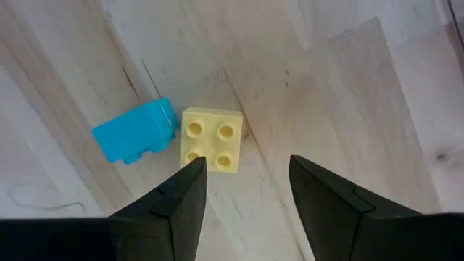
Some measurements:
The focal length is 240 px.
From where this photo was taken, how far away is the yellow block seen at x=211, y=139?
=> 12.4 centimetres
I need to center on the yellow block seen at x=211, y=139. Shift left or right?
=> left
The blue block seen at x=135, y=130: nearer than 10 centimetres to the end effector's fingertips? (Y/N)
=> Y
